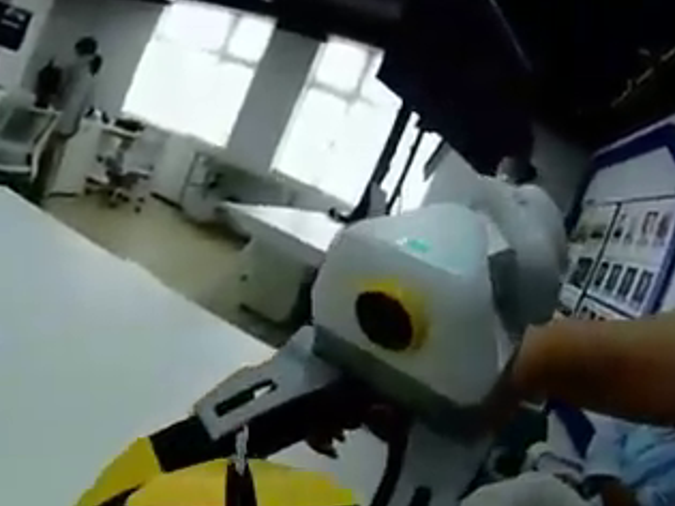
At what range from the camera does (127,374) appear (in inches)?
20.55

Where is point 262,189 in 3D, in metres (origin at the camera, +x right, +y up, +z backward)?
(-0.826, 0.705, -4.972)

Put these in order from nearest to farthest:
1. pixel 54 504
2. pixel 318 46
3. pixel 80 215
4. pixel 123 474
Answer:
1. pixel 123 474
2. pixel 54 504
3. pixel 80 215
4. pixel 318 46

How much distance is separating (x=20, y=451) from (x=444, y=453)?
1.228 ft

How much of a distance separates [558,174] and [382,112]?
2031 millimetres

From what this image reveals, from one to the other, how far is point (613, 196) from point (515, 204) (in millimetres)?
3835

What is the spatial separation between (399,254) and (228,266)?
397.3 cm

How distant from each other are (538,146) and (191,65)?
13.786 ft

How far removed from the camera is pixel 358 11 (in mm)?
4182

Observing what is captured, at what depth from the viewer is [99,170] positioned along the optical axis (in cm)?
422.4

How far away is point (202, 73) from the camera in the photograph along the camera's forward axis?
16.822 ft

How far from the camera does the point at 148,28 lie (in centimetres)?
508.3

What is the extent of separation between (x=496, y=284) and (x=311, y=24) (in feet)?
17.634

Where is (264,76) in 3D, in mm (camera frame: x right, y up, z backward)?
(-799, 2093, -5037)

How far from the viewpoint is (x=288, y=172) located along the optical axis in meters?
5.056

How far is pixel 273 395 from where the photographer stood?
173mm

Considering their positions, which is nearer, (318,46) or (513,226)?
(513,226)

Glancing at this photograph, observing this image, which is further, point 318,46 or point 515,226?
point 318,46

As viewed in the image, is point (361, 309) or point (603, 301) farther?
point (603, 301)

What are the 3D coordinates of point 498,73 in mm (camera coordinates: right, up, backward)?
(403, 417, -985)

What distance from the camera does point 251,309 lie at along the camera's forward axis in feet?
10.505

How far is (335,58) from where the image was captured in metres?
4.925

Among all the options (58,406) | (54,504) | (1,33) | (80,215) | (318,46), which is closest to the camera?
(54,504)
